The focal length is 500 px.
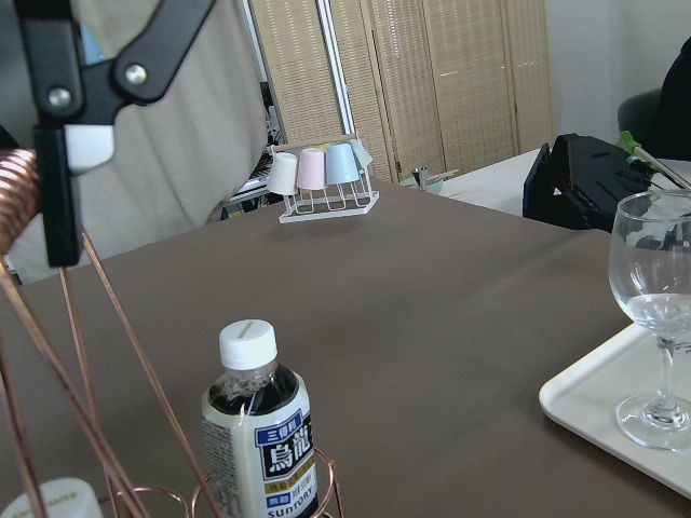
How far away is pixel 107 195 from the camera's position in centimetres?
174.7

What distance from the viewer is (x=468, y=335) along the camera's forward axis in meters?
0.607

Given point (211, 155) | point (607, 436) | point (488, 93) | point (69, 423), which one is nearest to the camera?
point (607, 436)

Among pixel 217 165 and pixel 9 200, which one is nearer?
pixel 9 200

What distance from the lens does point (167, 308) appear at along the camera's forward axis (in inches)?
34.87

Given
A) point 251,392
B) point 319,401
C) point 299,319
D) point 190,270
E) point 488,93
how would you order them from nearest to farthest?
point 251,392 < point 319,401 < point 299,319 < point 190,270 < point 488,93

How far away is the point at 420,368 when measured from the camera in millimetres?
567

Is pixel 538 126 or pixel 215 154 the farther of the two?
pixel 538 126

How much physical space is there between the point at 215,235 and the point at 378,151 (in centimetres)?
90.7

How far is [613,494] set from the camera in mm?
371

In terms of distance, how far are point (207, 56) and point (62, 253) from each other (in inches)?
70.60

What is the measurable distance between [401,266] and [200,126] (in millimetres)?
1241

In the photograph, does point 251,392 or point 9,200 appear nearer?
point 9,200

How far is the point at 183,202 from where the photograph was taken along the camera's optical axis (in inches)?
72.78

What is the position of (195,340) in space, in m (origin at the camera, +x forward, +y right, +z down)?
(0.750, -0.227, 0.125)

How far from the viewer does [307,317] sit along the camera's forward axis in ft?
2.427

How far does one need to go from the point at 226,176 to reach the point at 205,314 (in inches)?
44.90

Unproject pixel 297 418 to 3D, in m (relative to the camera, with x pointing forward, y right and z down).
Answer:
(0.296, -0.029, 0.095)

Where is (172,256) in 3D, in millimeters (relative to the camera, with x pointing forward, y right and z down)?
(1158, -405, -3)

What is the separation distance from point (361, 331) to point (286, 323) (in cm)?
12.7

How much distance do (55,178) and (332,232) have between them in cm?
89.5

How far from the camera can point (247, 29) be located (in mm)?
1910

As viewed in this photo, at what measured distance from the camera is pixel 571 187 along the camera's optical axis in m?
0.876
